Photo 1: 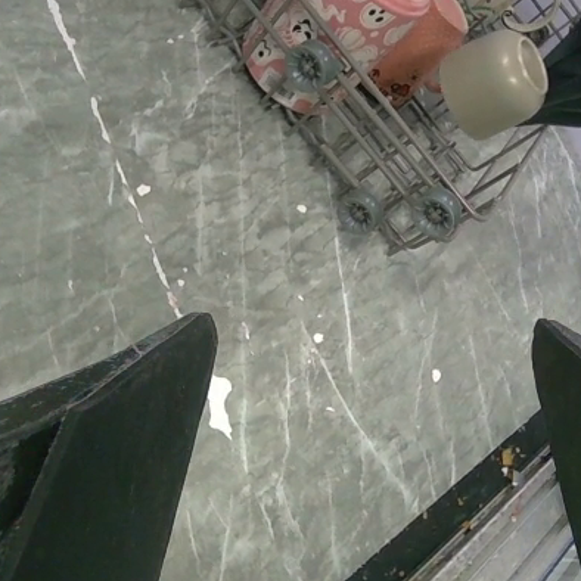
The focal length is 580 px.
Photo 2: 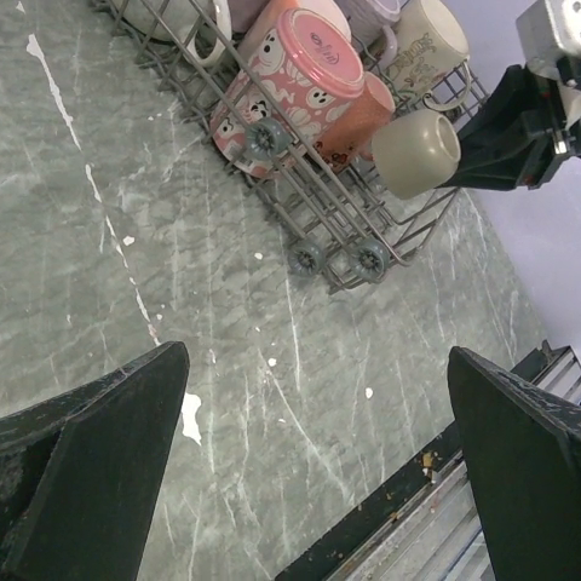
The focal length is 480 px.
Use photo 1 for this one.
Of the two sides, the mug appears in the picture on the right.
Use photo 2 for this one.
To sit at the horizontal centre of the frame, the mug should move left.
